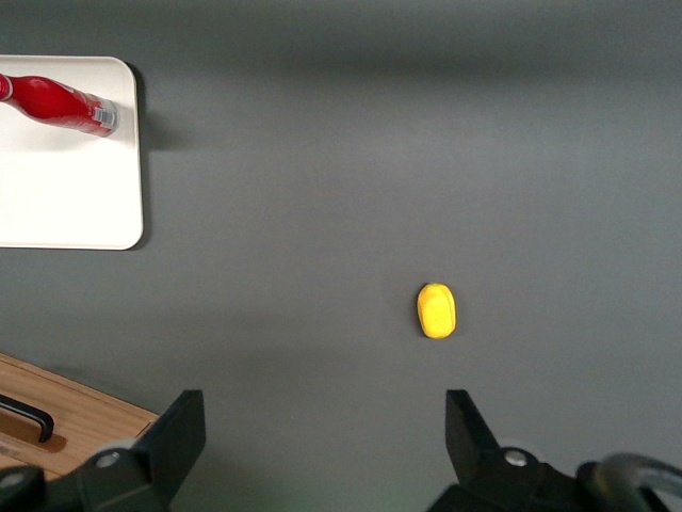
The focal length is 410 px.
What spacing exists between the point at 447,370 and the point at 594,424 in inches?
9.72

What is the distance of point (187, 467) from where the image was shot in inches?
4.93

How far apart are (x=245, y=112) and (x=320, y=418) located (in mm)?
468

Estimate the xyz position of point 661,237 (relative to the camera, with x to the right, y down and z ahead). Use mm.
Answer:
(455, -28, 587)

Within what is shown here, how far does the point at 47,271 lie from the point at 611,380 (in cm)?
86.8

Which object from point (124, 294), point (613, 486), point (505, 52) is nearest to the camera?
point (613, 486)

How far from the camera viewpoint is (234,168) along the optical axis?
58.3 centimetres

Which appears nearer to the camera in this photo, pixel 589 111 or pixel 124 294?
pixel 589 111

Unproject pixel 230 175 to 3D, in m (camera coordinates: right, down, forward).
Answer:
(-0.164, -0.116, 0.585)

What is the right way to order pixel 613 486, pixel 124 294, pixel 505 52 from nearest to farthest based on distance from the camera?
pixel 613 486 < pixel 505 52 < pixel 124 294

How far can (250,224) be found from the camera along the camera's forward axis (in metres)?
0.59

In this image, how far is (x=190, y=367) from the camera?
62.7cm

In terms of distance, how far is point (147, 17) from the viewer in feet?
1.83

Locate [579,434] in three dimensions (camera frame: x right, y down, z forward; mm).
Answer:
(363, 277, 632)

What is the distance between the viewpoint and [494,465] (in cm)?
9.4

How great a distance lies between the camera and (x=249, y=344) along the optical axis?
2.035 feet

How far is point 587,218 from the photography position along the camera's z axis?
585mm

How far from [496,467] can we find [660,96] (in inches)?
26.37

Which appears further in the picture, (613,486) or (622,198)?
(622,198)

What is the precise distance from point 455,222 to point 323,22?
1.080ft

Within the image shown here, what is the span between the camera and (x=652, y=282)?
59.6 centimetres

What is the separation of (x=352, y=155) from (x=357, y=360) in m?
0.30
